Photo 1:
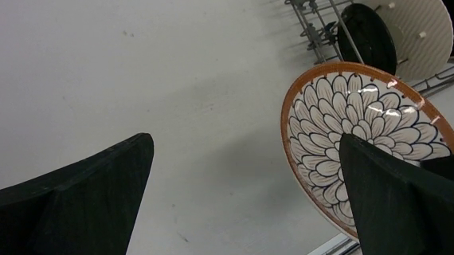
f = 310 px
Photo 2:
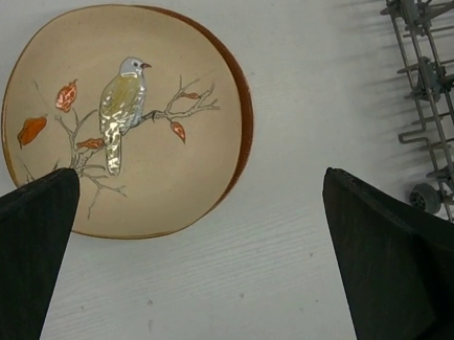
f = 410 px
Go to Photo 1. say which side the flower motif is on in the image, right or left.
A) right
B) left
A) right
